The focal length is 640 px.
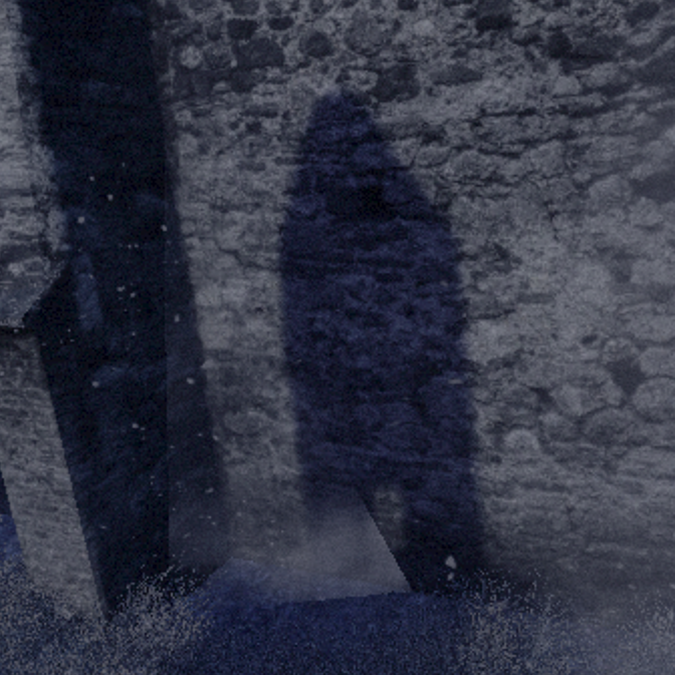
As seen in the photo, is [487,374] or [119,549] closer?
[487,374]

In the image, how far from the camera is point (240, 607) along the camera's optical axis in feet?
15.8

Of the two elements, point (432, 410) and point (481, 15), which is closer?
point (481, 15)

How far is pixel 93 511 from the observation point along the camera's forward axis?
427cm

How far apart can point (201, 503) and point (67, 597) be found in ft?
3.24

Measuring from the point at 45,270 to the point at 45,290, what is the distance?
11 centimetres

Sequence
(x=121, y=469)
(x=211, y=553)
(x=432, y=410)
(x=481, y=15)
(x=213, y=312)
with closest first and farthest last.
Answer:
1. (x=481, y=15)
2. (x=432, y=410)
3. (x=121, y=469)
4. (x=213, y=312)
5. (x=211, y=553)

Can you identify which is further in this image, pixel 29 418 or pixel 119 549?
pixel 119 549

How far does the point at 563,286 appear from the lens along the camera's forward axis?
345cm

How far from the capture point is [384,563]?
15.3 ft

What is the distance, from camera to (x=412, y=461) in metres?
4.30

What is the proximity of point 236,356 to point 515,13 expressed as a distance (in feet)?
9.67

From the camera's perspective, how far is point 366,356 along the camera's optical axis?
4.24 meters

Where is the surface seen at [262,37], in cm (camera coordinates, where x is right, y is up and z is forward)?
(-45, 188, 392)

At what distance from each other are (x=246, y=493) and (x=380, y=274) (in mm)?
2122

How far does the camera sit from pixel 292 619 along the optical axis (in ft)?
15.0

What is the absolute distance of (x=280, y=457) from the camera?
4853 millimetres

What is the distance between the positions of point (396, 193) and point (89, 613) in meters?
3.06

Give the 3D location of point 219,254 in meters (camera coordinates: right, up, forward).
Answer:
(-0.78, 0.60, 4.58)

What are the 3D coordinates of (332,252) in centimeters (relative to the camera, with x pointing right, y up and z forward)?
(-1, 56, 413)

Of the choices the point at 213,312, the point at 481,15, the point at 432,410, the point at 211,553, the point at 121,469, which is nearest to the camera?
the point at 481,15

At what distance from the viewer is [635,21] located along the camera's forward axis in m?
2.87

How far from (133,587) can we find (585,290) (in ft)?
11.3
